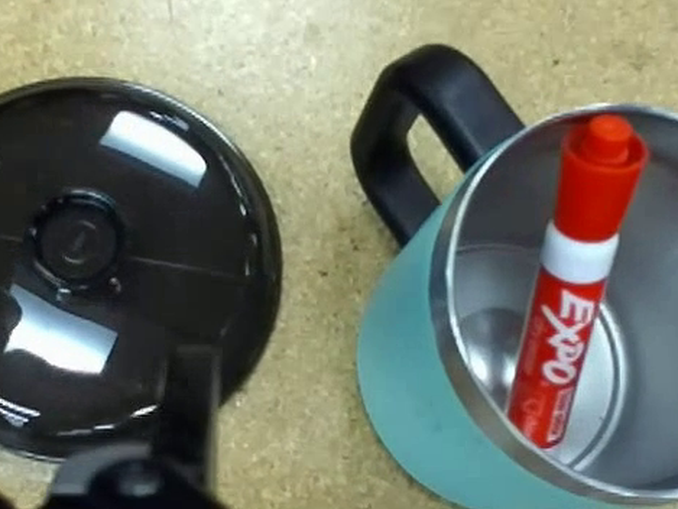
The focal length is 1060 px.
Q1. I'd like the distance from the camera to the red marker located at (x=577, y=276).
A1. That's 10.0 in.

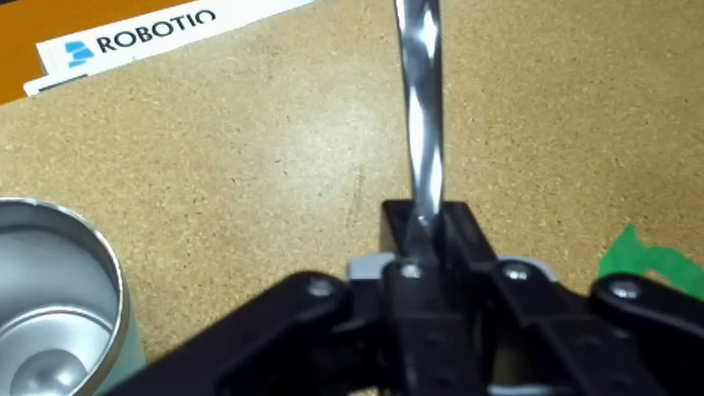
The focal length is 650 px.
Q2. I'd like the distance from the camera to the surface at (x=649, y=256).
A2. That's 16.7 in.

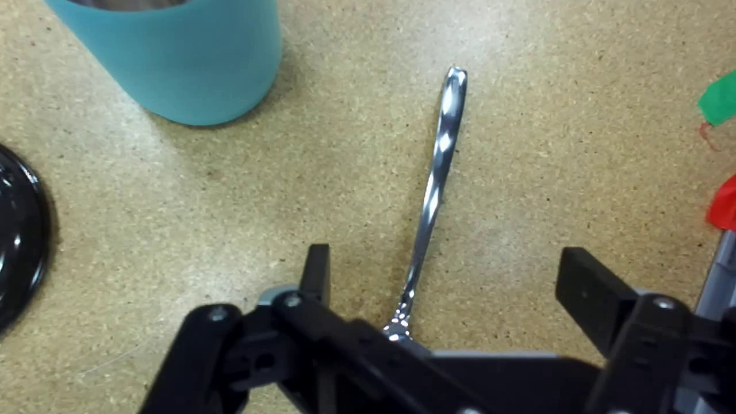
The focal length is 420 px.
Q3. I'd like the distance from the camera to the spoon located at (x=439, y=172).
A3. That's 9.4 in.

